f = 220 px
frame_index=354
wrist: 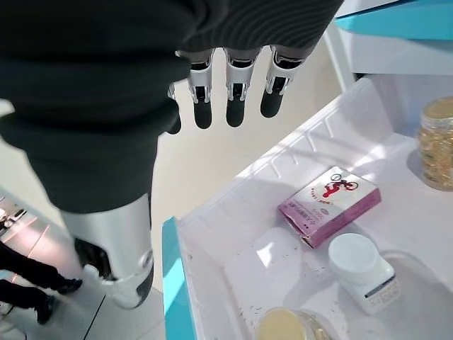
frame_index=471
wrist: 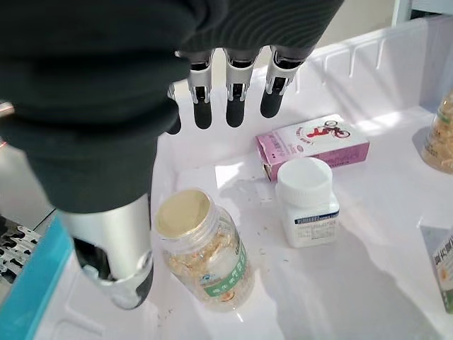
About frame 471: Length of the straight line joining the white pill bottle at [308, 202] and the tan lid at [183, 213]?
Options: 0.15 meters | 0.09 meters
0.09 meters
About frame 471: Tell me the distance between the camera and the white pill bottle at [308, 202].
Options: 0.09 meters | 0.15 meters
0.15 meters
